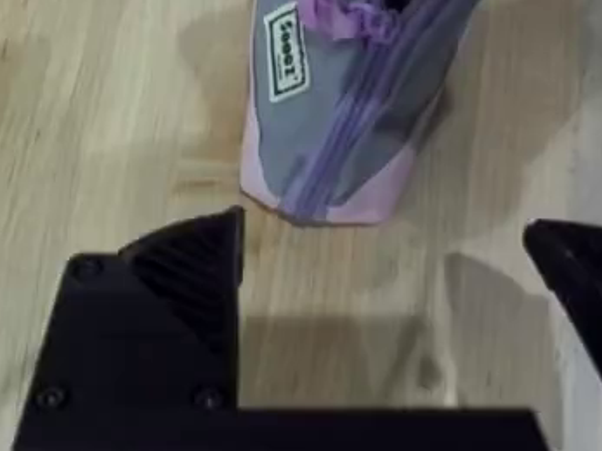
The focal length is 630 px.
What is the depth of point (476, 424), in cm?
9.9
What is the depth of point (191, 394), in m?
0.118
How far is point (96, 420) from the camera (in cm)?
11.2
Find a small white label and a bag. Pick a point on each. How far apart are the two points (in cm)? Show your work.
Small white label: at (290, 77), depth ≈ 25.4 cm
Bag: at (351, 59), depth ≈ 22.2 cm
Offset in the image plane ≈ 1.9 cm
Depth offset = 25.4 − 22.2 = 3.2 cm
Straight-line distance = √(offset in the image plane² + depth offset²) = √(1.9² + 3.2²) = 3.7 cm
